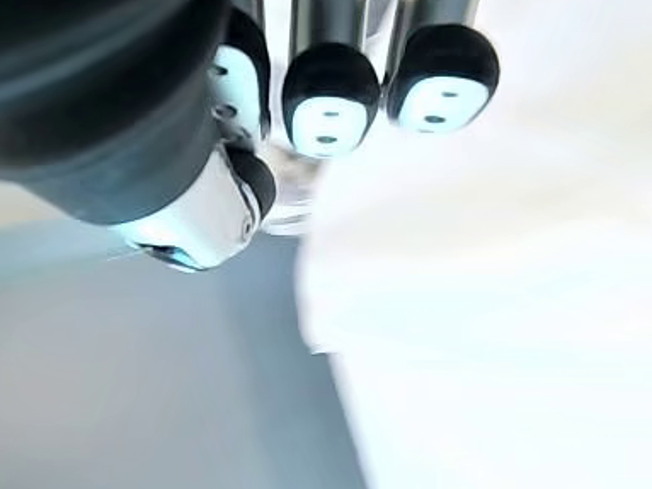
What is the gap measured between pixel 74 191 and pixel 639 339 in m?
0.156

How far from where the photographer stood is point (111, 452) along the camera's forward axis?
3.236ft

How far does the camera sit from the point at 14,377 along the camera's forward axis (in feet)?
3.200

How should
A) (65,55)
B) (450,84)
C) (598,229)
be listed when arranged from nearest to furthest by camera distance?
(65,55), (450,84), (598,229)

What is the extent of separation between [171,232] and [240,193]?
0.056ft

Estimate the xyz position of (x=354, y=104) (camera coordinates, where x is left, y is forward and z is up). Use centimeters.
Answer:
(-0.5, 9.3, 2.6)

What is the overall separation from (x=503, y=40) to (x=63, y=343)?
1044mm

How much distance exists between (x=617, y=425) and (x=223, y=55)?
17.0cm

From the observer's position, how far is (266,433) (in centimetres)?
101.8

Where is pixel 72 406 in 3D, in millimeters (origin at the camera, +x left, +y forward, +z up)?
(494, 984, -315)

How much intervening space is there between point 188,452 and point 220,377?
15.3cm

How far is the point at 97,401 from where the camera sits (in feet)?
3.250

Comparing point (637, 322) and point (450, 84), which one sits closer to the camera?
point (450, 84)

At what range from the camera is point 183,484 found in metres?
0.999

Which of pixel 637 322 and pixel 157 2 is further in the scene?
pixel 637 322

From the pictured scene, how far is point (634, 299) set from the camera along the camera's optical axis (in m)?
0.153

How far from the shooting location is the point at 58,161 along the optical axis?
0.059m

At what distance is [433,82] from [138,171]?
5.4 centimetres

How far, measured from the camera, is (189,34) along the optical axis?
56 mm

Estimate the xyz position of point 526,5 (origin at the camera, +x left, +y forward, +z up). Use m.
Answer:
(-0.058, 0.149, 0.069)

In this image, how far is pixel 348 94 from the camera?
0.303 feet

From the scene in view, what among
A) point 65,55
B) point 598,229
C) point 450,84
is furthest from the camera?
point 598,229
